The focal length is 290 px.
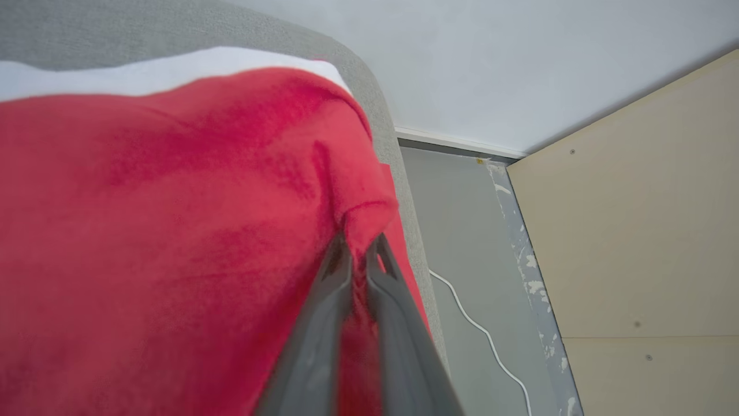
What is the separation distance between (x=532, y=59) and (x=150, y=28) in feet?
1.87

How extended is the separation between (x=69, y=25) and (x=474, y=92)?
0.58 metres

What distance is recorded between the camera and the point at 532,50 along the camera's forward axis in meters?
0.48

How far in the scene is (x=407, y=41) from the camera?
1.429ft

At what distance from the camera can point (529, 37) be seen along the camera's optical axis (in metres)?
0.45

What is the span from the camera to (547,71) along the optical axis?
528 millimetres

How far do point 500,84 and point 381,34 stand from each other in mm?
271

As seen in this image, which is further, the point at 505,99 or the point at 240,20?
the point at 505,99

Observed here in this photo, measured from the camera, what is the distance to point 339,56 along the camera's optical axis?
1.002 ft

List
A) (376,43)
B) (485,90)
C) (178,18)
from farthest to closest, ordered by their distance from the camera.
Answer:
(485,90), (376,43), (178,18)

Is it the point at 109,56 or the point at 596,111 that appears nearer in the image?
the point at 109,56

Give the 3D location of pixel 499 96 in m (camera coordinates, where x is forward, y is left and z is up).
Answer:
(0.577, -0.268, 0.278)

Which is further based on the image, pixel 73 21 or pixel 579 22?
pixel 579 22

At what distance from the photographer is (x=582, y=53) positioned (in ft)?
1.63

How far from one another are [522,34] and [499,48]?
37 millimetres

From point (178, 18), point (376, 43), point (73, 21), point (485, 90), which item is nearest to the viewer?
point (73, 21)

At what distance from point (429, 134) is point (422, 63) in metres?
0.20

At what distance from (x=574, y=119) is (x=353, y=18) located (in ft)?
2.05

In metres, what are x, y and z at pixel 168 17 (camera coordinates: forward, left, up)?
(0.207, 0.154, 0.164)

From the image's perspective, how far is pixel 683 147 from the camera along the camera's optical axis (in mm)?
520

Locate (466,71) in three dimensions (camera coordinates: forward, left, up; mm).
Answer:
(504, -175, 288)

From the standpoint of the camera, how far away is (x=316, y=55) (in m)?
0.28

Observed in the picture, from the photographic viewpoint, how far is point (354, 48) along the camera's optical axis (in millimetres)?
431
